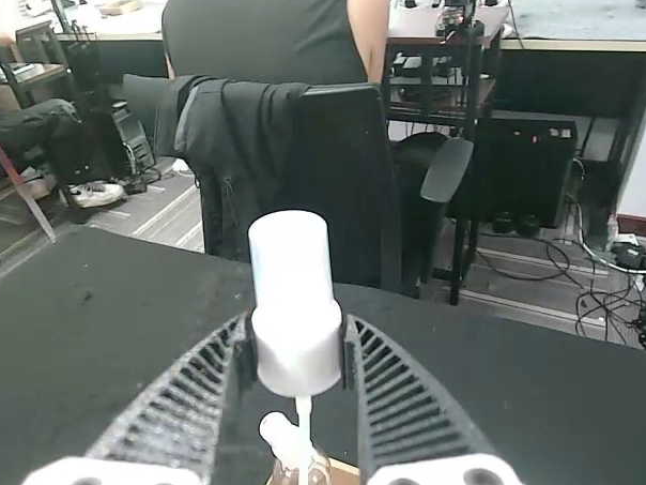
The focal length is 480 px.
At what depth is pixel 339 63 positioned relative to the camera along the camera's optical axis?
2.484 ft

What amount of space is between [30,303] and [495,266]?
120.0 cm

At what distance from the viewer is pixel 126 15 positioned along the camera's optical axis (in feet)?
5.743

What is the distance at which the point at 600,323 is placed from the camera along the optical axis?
123.9 cm

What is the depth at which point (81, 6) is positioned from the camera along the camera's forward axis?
6.081 ft

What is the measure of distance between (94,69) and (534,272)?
1.679 meters

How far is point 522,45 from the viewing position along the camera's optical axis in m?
1.182

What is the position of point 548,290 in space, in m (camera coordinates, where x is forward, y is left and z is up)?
(1.338, -0.615, -0.132)

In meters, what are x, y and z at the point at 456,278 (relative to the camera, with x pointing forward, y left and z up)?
(1.302, -0.356, -0.097)

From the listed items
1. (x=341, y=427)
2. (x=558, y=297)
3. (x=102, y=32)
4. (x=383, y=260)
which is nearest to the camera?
(x=341, y=427)

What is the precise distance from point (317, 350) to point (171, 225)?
5.808 ft

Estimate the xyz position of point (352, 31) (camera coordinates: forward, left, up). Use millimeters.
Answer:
(748, -45, 324)

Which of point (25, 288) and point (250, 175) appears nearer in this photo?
point (25, 288)

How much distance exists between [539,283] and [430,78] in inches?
26.11

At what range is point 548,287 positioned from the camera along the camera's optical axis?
134.8cm

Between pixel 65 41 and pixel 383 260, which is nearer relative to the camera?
pixel 383 260

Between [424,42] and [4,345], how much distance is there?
2.958 ft

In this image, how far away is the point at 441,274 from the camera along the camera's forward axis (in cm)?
136.6

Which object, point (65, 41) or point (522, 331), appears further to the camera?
point (65, 41)

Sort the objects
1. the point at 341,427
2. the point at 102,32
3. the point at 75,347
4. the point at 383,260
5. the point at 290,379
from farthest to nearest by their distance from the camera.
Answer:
the point at 102,32 → the point at 383,260 → the point at 75,347 → the point at 341,427 → the point at 290,379

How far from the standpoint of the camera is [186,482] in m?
0.075

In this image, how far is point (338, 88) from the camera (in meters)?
0.676

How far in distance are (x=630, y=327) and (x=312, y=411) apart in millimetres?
1090
